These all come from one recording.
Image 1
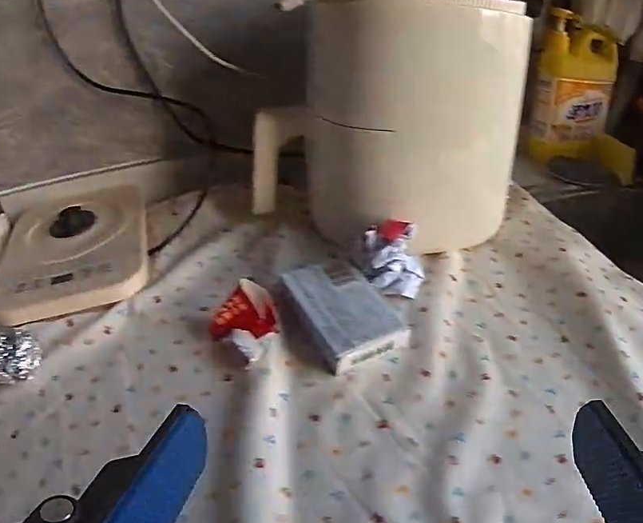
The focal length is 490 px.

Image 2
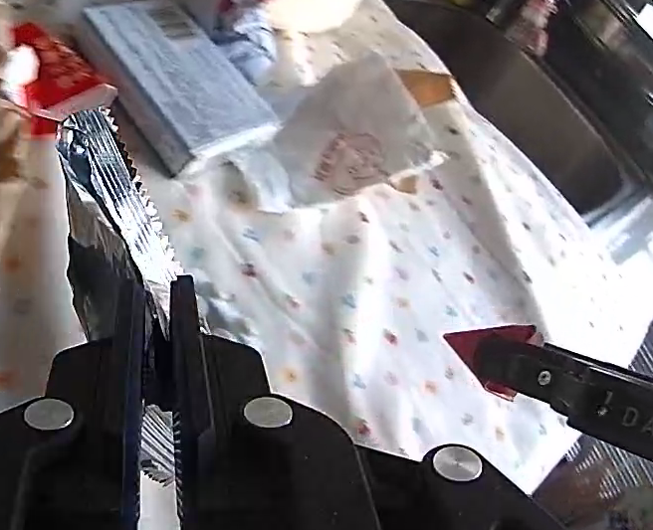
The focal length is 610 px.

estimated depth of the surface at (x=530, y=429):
13 inches.
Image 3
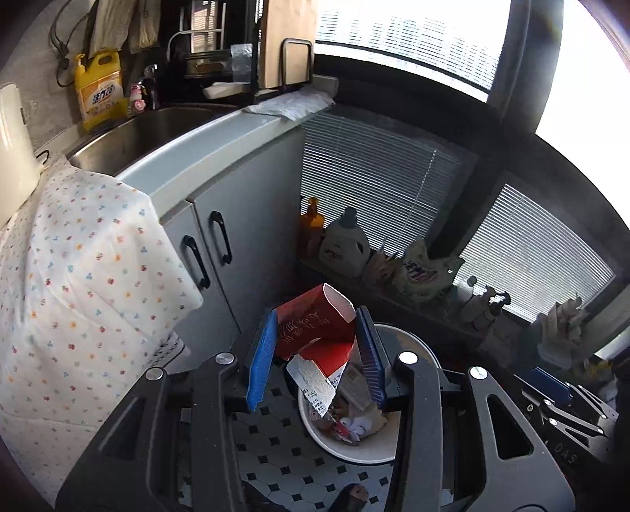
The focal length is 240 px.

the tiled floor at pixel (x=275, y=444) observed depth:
29 inches.
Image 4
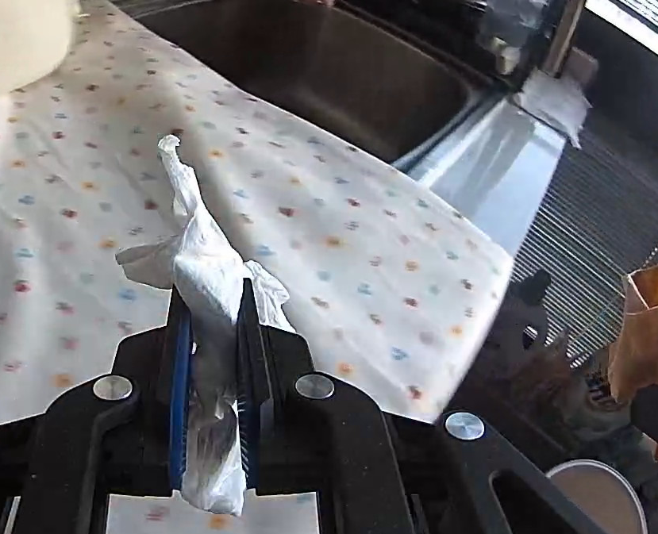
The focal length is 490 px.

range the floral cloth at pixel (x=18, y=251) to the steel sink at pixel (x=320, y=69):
20 inches.
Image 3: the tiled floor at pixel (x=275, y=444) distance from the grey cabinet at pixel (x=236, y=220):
35 inches.
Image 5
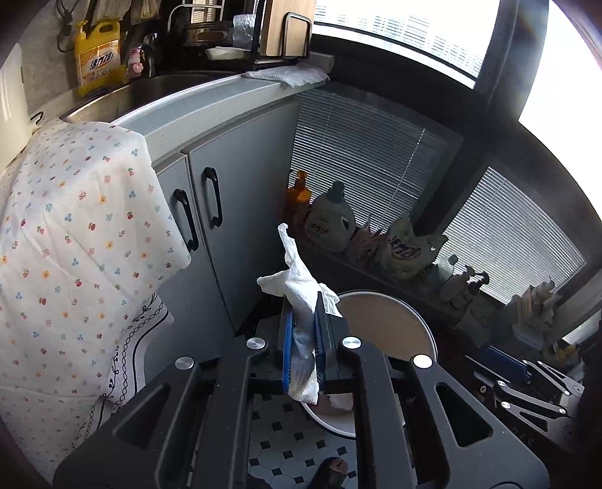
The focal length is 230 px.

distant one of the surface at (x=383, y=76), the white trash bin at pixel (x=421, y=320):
The surface at (x=383, y=76).
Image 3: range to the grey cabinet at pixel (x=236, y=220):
16 inches.
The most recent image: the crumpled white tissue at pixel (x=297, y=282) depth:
4 inches.
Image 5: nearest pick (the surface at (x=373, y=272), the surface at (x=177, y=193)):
The surface at (x=177, y=193).
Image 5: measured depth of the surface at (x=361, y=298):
15 inches.
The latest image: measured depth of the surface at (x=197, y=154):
11 inches.
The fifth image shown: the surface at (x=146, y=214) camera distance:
8 inches.
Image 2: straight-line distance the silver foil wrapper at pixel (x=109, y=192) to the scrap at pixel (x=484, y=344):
7 inches.
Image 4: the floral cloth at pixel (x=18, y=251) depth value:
8 inches.
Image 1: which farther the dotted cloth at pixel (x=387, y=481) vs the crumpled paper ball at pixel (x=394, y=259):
The crumpled paper ball.
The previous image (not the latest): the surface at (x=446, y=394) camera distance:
10 inches.
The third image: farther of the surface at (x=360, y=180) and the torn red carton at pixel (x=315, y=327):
The surface at (x=360, y=180).
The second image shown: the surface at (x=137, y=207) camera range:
6 inches.
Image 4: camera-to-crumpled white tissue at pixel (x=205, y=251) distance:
4 inches.
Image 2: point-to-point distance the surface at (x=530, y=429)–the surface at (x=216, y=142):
9 inches.
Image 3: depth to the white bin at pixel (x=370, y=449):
13 inches.
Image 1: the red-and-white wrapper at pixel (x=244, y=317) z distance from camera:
15 inches.
